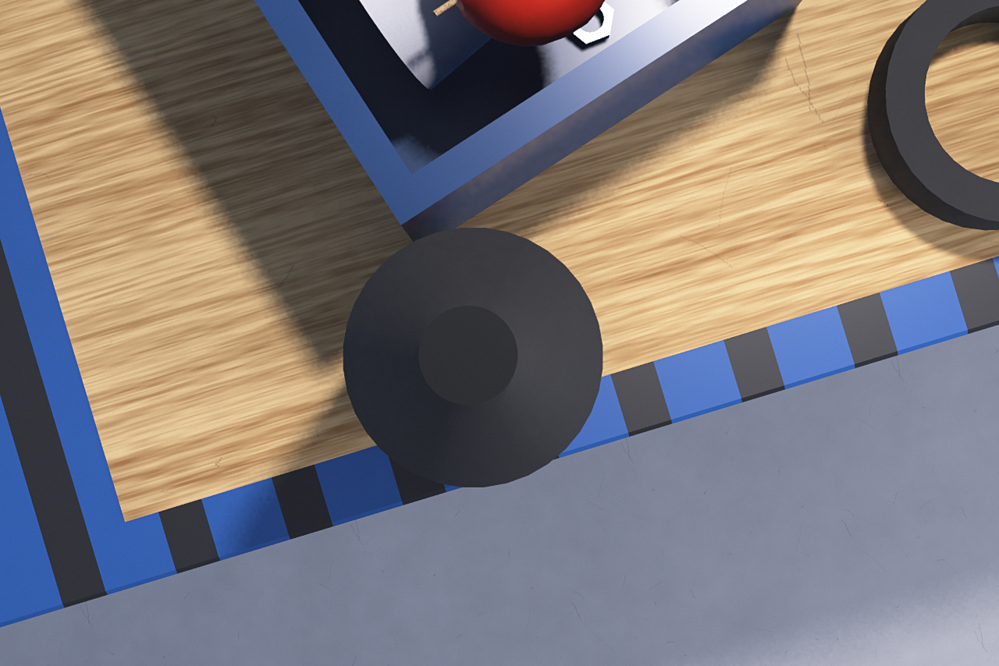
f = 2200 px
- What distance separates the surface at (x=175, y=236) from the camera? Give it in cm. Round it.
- 98 cm
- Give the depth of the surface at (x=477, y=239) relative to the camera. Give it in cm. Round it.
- 73 cm
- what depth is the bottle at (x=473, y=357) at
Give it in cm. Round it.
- 66 cm
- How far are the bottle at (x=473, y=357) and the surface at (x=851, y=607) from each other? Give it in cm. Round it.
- 121 cm
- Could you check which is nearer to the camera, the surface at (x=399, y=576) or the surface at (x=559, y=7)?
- the surface at (x=559, y=7)
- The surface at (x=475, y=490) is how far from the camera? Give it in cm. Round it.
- 182 cm
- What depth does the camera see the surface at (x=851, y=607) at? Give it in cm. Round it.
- 181 cm
